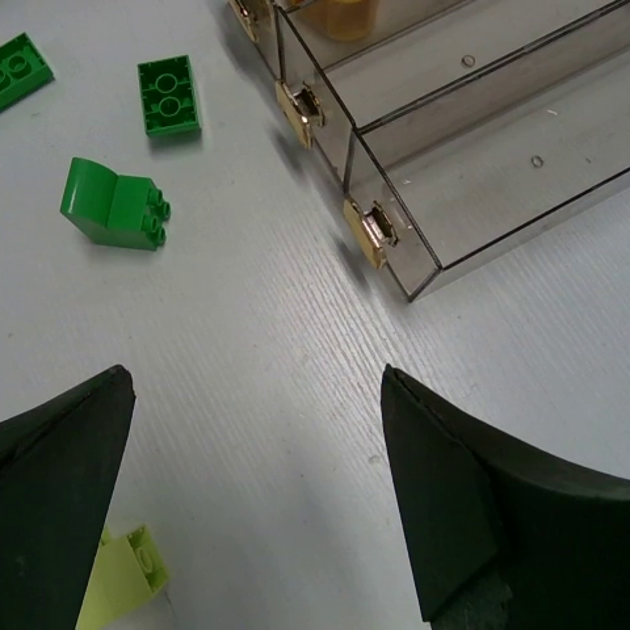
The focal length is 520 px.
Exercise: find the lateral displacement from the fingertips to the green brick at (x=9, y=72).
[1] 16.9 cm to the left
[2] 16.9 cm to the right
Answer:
[1]
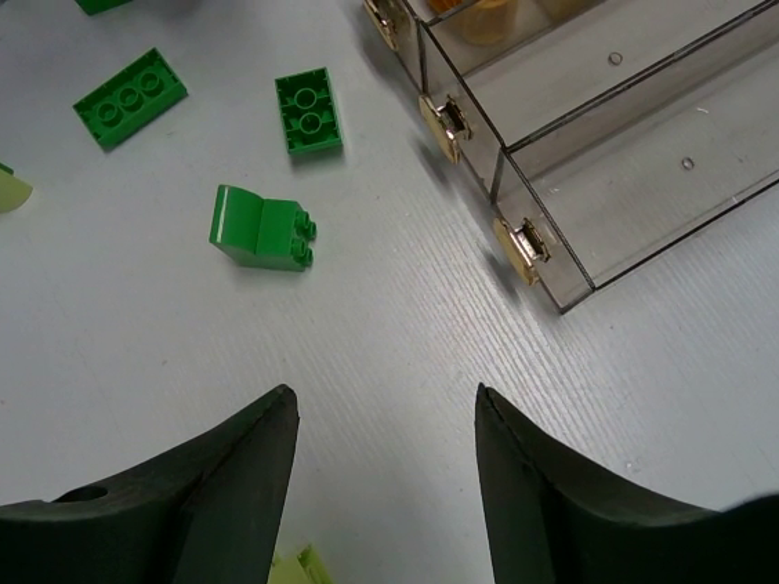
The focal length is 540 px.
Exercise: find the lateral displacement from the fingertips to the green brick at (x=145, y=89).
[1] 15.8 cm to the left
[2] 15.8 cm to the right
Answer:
[1]
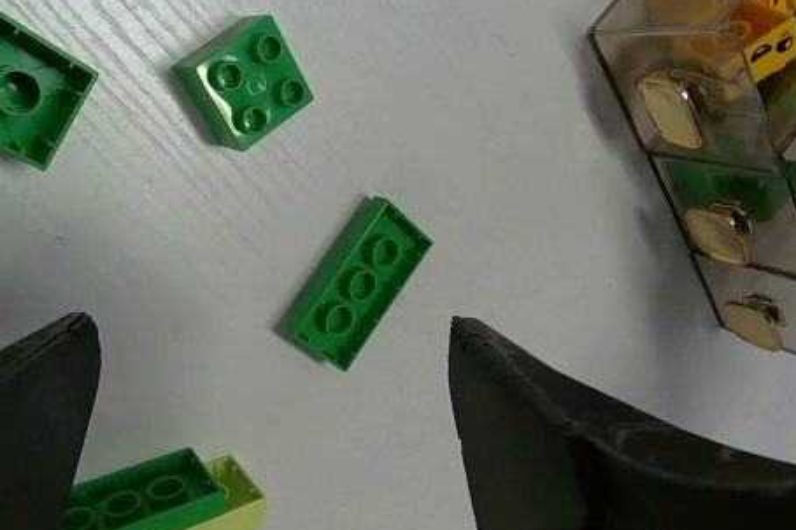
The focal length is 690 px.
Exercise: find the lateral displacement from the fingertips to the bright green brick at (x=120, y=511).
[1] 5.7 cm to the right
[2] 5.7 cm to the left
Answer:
[2]
